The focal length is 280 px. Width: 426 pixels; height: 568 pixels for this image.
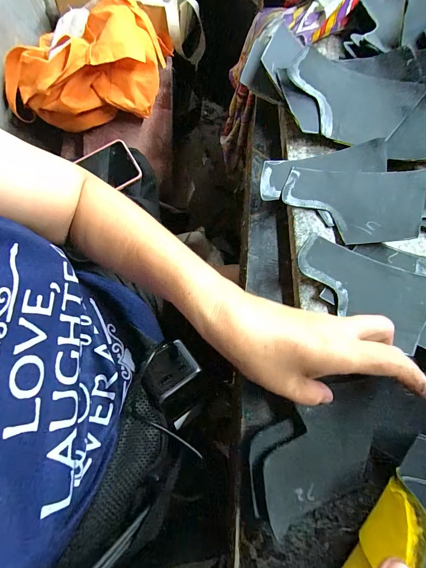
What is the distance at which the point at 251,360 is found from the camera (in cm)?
19.4

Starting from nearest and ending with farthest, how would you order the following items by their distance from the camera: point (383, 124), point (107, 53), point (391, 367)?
point (391, 367) → point (383, 124) → point (107, 53)

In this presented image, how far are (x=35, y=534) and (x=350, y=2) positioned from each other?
1.865ft

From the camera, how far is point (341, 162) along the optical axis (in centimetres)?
28.8

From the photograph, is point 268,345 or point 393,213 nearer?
point 268,345

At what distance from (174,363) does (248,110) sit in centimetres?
36.9

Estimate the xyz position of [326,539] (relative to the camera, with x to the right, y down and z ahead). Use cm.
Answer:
(9.2, 20.5, 24.8)

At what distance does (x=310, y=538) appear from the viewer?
0.25m

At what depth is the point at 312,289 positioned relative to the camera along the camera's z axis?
27.2 cm

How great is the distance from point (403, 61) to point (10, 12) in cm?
72.4

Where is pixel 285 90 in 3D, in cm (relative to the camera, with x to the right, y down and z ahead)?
(8.0, -21.5, 29.3)

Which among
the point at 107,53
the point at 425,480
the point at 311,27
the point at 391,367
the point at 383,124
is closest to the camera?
the point at 391,367

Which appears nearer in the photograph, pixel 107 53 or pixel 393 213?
pixel 393 213

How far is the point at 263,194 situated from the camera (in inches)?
11.11

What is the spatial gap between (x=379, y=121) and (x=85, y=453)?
0.42 meters

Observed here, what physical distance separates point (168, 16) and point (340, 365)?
0.73 meters

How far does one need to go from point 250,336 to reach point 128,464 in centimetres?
18.7

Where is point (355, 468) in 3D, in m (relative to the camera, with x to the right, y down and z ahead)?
(0.118, 0.151, 0.249)

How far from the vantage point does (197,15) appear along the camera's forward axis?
59.1 centimetres

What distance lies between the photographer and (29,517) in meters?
0.17

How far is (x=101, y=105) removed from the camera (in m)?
0.48

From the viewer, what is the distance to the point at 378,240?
0.26m

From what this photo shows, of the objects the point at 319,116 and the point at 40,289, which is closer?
the point at 40,289
